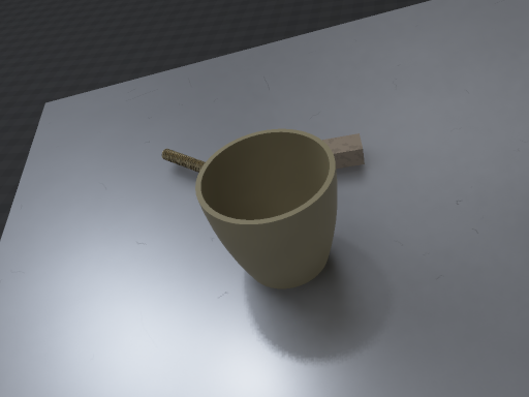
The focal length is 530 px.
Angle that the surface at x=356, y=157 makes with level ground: 90 degrees
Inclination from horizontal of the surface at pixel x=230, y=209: 79 degrees
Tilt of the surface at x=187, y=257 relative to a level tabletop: 0 degrees
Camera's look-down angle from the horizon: 42 degrees
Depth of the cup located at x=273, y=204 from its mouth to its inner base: 2.0 inches
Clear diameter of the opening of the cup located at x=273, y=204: 2.4 inches
